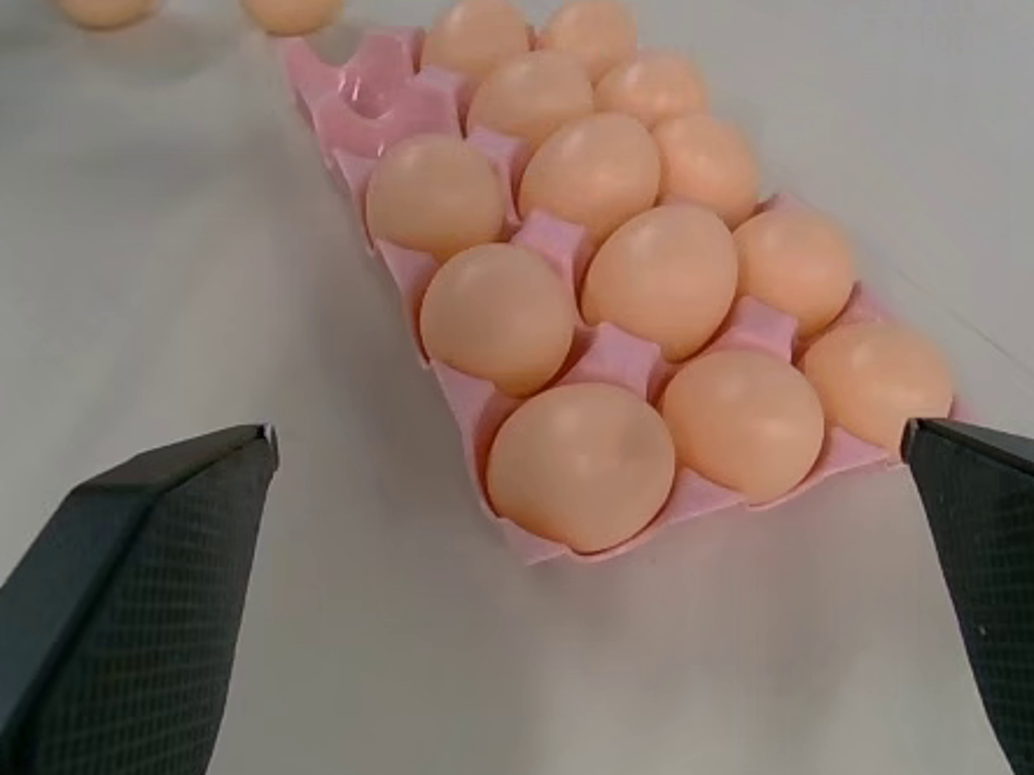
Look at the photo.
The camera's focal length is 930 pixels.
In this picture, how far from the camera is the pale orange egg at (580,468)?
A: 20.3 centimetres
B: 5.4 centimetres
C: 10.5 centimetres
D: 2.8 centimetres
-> A
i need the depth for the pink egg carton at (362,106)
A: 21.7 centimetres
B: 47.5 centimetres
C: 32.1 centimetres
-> C
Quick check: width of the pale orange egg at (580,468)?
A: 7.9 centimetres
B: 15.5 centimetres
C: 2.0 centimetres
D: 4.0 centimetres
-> D
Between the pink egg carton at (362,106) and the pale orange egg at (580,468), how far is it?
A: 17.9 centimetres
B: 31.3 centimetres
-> A
